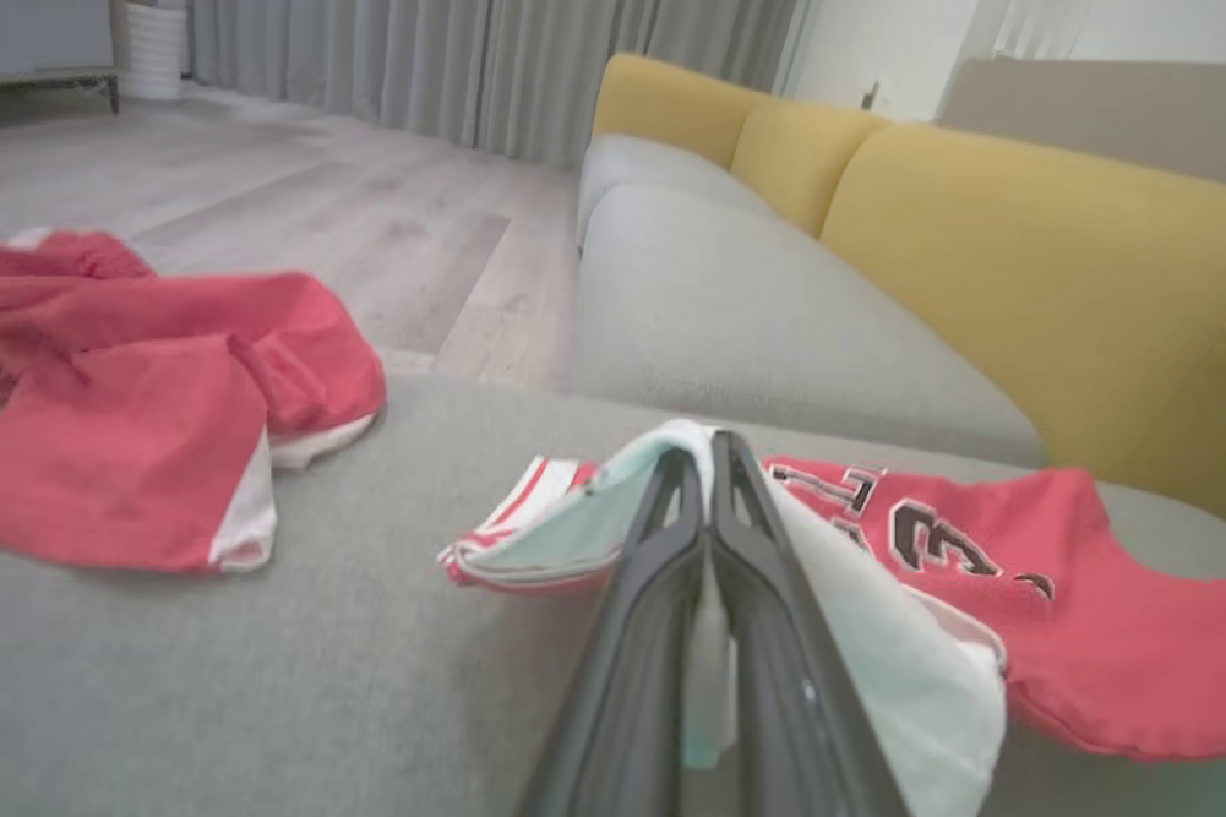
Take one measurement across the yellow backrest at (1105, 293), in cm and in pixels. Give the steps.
Physical span ≈ 41.6 cm
Opposite edges: (1051, 454), (1148, 169)
Span in pixels = √((1148 - 1051)² + (454 - 169)²) = 301 px
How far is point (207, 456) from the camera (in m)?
0.24
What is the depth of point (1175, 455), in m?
0.70
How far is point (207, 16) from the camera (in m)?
2.88
